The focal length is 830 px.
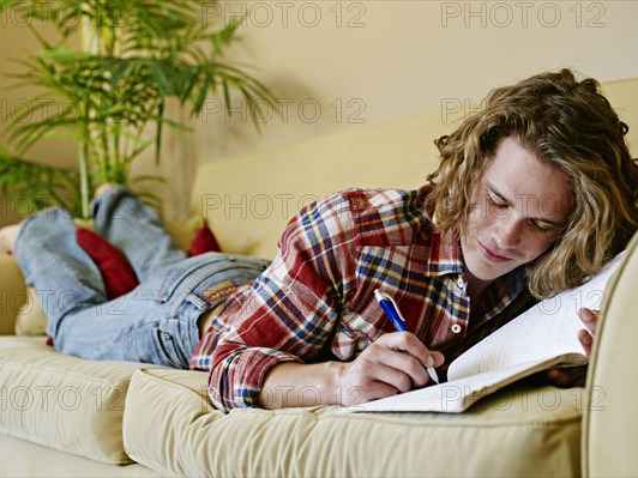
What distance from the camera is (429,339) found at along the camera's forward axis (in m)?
1.18

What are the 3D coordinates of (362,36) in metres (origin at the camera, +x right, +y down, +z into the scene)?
(0.11, -0.53, 2.16)

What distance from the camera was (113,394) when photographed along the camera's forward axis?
1.28 metres

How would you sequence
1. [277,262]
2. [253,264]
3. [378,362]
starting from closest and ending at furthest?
[378,362]
[277,262]
[253,264]

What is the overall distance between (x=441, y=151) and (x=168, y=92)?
1.24m

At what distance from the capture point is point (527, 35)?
1.79 metres

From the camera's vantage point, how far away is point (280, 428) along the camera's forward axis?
96 cm

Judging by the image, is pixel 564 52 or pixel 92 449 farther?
pixel 564 52

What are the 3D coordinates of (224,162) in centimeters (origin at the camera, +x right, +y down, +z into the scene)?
(-25, -21, 223)

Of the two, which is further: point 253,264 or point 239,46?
point 239,46

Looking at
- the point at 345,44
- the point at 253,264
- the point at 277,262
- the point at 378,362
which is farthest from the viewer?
the point at 345,44

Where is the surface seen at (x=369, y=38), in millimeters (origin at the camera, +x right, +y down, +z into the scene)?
(132, -519, 2139)

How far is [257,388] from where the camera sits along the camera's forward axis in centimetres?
109

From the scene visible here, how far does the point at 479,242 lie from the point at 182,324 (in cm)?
62

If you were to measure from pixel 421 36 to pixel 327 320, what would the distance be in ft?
3.53

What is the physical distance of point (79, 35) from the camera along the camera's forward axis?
3.12 m

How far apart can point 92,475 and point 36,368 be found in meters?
0.24

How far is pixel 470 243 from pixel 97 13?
5.50ft

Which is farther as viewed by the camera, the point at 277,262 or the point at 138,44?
the point at 138,44

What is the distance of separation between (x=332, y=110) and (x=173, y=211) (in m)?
0.90

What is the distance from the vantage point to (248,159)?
7.03ft

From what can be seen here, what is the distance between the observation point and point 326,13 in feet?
7.41

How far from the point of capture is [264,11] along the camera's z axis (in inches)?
96.7
